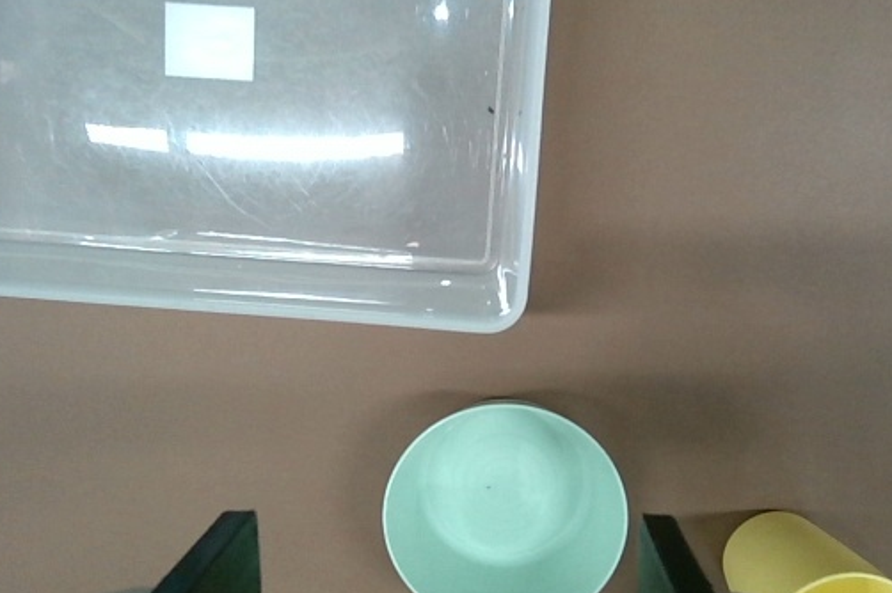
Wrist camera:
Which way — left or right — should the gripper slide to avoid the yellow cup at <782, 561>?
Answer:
Left.
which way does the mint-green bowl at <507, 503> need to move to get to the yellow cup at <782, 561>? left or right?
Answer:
Right.
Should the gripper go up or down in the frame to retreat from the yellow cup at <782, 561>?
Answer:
Up.
